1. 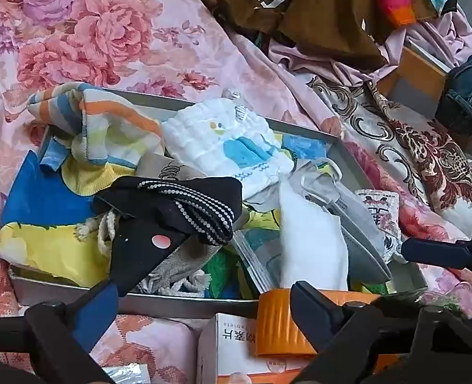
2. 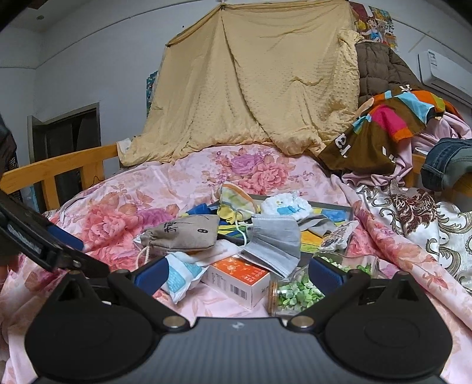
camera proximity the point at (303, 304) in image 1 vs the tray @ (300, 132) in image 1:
The point at (303, 304) in image 1
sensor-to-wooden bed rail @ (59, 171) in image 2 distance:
51.0 cm
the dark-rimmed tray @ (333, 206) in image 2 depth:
53.0 cm
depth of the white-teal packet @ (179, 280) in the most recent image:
26.5 cm
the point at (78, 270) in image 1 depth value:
22.3 cm
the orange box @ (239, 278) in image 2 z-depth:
28.9 cm
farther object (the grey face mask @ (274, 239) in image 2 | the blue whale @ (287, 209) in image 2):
The blue whale
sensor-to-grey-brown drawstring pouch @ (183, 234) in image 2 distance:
31.3 cm
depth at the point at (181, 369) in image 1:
20.7 cm
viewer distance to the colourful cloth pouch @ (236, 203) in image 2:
56.0 cm
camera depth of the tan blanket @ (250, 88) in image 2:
103.6 cm
